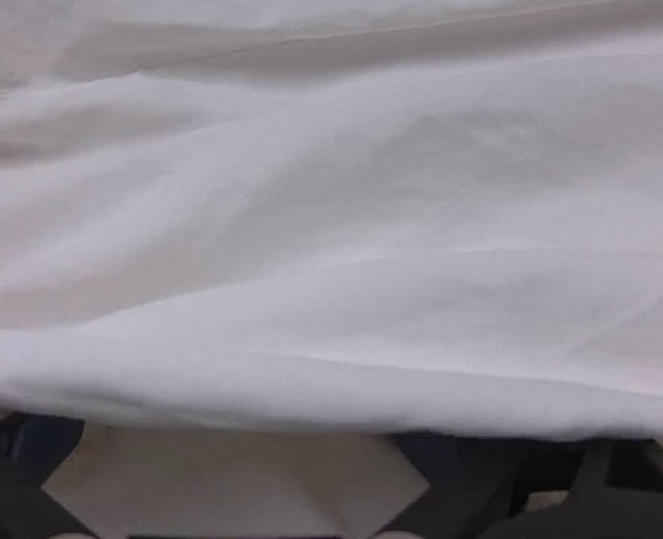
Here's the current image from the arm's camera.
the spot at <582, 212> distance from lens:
0.173 m
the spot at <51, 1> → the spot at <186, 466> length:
0.219 m
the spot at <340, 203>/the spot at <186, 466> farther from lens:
The spot at <340, 203>
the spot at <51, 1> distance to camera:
0.218 m
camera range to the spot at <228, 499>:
0.141 m
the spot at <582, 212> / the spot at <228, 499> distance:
0.142 m
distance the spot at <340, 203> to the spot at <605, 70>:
0.118 m
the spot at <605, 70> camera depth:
0.184 m
